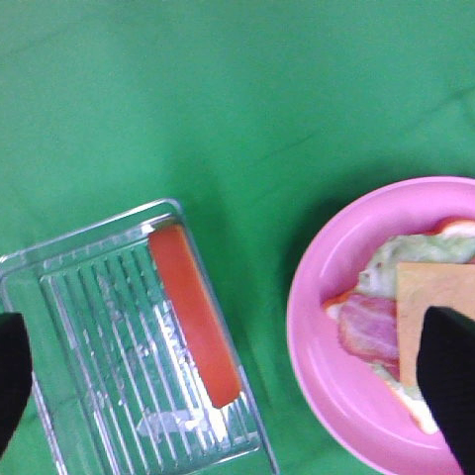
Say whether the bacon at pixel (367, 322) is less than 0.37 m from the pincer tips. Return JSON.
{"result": true}
